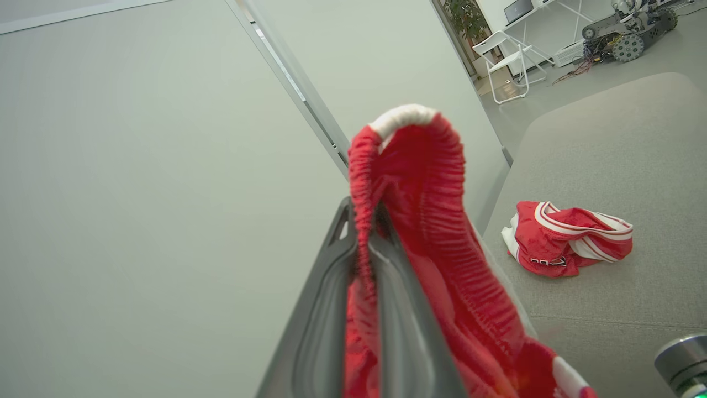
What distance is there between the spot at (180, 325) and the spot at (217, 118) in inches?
Approximately 16.4 inches.
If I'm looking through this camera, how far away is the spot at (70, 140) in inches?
Approximately 16.1 inches.
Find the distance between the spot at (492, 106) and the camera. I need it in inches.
Approximately 129.3 inches.
